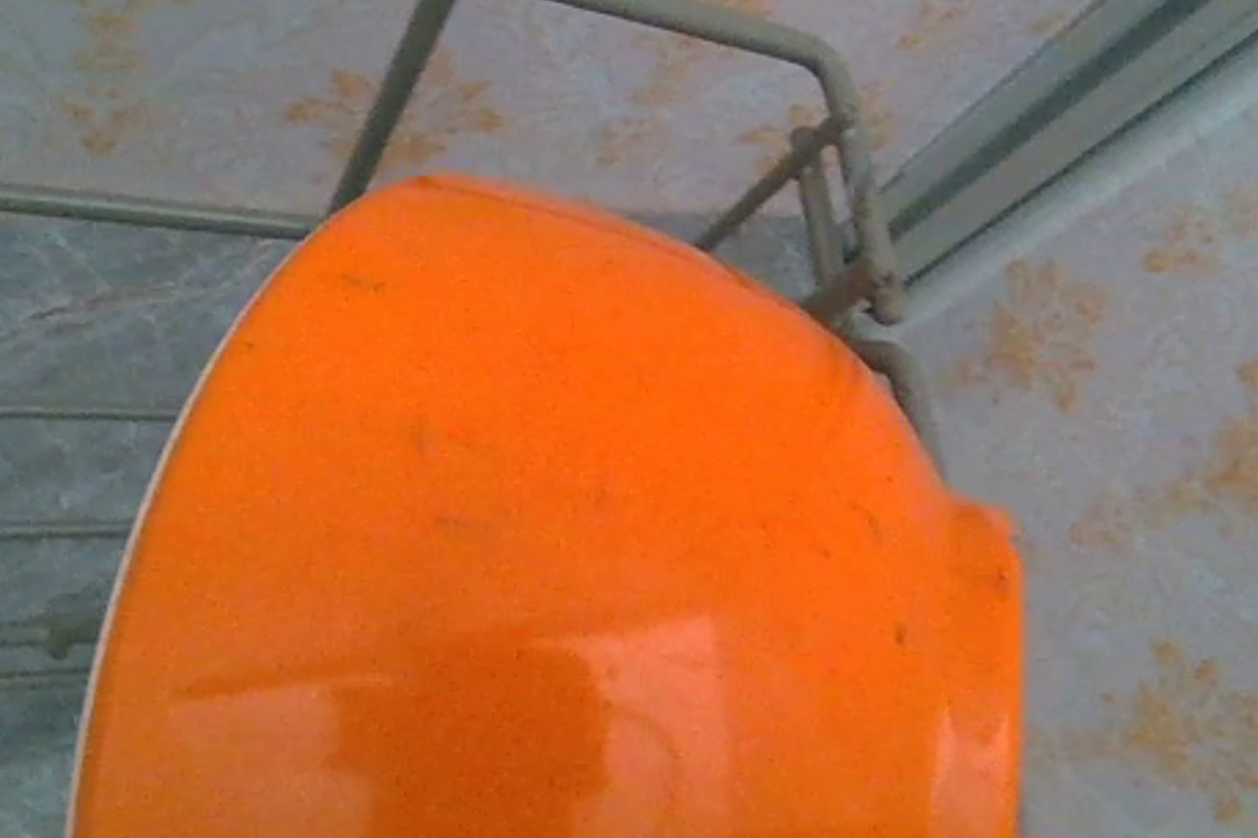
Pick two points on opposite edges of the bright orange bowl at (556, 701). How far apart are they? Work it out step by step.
True size ≈ 6.6 cm
Edge pixels: (94, 670), (1020, 670)
Size in the image = 1020 − 94 = 926 px
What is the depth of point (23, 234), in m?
0.266
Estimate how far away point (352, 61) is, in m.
0.258
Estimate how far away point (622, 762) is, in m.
0.069
